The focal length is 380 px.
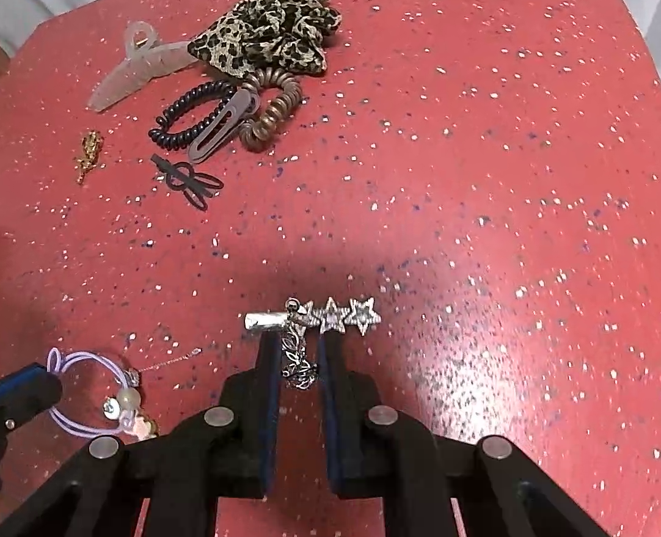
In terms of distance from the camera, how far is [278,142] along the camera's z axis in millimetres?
213

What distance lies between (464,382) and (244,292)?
0.119 meters

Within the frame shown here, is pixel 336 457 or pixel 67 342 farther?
pixel 67 342

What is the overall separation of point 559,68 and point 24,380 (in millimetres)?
373

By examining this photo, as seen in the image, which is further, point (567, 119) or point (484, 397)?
point (567, 119)

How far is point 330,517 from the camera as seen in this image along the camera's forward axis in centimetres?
15.7

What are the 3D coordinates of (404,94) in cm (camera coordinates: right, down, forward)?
(4.6, -10.4, 20.9)

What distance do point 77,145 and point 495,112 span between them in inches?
12.34

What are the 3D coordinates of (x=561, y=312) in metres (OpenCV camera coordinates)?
(0.118, 0.023, 0.165)

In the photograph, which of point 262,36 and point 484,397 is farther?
point 262,36

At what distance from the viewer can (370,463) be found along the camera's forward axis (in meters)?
0.069

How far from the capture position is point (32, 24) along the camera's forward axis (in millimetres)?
457

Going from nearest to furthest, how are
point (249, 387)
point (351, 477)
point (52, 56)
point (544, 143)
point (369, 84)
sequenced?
point (351, 477) → point (249, 387) → point (544, 143) → point (369, 84) → point (52, 56)

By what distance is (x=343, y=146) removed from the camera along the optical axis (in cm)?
20.5

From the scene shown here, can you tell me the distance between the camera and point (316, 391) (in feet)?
0.571

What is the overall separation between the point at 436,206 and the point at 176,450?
0.165 m

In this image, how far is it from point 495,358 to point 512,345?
1.1cm

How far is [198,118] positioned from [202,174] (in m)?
0.048

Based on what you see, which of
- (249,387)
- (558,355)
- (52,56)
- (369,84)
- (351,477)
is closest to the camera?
(351,477)

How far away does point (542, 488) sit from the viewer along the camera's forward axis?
0.054m

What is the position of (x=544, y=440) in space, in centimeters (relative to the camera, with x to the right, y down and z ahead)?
(10.6, 8.5, 15.1)

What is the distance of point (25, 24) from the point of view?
0.448m

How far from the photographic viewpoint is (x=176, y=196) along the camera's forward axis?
0.708 ft
